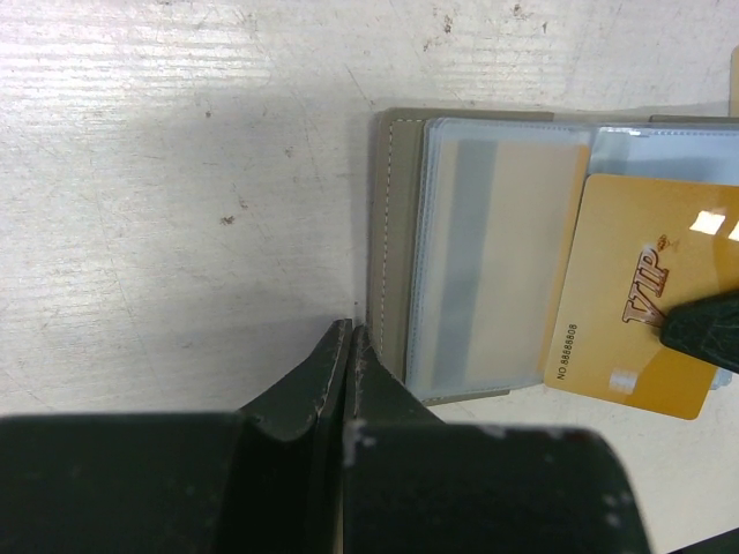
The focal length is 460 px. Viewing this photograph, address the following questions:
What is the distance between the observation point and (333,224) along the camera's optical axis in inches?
5.49

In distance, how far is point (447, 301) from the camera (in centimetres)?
15.0

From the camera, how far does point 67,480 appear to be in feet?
0.100

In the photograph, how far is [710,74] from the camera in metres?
0.166

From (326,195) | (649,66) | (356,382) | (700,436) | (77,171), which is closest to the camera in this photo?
(356,382)

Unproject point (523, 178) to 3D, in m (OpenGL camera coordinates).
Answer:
(0.049, 0.033, -0.142)

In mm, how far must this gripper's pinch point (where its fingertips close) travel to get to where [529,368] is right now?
71

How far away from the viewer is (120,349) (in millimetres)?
131

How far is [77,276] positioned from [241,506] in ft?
0.362

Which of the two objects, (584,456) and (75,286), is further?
(75,286)

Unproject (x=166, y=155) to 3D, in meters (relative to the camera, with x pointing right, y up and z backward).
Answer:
(-0.053, 0.034, -0.119)

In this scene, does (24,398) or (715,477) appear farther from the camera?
(715,477)

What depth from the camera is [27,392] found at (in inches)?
4.99

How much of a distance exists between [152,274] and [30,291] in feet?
0.100

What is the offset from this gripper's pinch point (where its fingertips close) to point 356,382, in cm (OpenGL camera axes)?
(0.3, -0.4, 5.6)

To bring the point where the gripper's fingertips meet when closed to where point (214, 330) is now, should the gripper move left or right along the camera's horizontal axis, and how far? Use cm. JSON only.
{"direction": "left", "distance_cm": 4.2}

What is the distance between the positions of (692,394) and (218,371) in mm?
166

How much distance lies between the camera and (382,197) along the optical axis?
14.0 cm

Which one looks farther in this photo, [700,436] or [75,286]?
[700,436]

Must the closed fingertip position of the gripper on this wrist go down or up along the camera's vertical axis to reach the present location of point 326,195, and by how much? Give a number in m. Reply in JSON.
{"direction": "up", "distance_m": 0.043}

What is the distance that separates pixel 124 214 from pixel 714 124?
0.193 m

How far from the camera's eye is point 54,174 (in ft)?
0.370

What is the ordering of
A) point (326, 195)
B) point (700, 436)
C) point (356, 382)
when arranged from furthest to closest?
point (700, 436)
point (326, 195)
point (356, 382)

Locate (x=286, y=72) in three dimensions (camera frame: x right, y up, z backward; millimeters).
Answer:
(-22, 57, -122)

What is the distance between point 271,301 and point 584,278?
10.8 cm

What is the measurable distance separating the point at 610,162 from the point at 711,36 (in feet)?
0.212

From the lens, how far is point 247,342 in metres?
0.143
